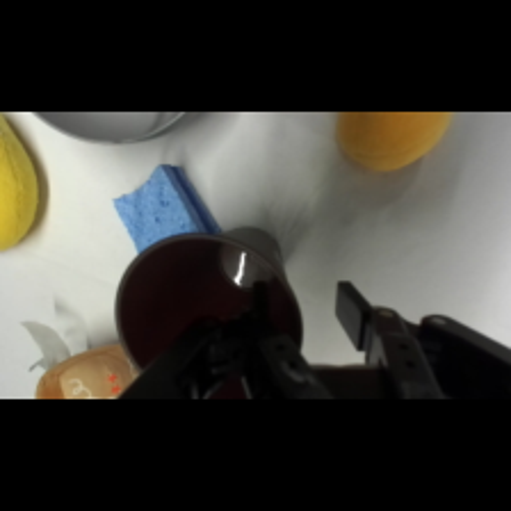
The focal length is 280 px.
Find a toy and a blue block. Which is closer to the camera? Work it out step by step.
Toy: at (19, 179), depth ≈ 24.3 cm
Blue block: at (167, 204), depth ≈ 20.7 cm
Compare the depths: 20.7 < 24.3
Answer: blue block
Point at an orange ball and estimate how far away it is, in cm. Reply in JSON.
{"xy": [379, 140], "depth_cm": 17.4}
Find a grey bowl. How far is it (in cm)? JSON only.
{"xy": [92, 126], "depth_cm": 21.1}
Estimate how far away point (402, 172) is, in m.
0.217
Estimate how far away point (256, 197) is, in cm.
24.1
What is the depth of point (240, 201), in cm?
24.4
